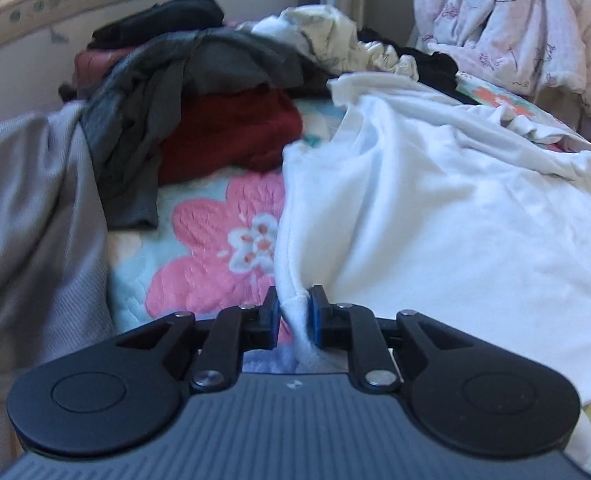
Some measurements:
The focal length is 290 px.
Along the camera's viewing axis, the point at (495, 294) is 0.179 m out.
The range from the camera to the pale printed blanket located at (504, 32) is 0.551 m.
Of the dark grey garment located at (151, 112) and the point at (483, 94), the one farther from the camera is the point at (483, 94).
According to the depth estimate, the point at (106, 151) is 0.198 m from the camera.
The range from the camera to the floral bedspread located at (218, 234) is 0.216 m.
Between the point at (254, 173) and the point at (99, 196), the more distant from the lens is the point at (254, 173).
